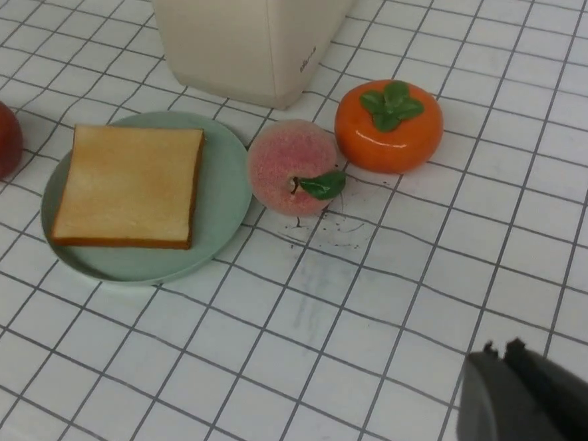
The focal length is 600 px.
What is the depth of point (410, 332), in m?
0.448
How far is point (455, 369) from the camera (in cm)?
42.9
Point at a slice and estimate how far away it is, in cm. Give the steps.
Pixel: (129, 191)
Edges: (65, 184), (196, 189)
Apparent size = sqrt((196 - 65)^2 + (189 - 184)^2) = 131 px
Real size ≈ 11.2 cm
Depth = focal length * real size / apparent size = 600 * 11.2 / 131 = 51.3 cm
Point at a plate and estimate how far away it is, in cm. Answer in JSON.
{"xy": [132, 267], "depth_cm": 48.6}
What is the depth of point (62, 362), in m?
0.458
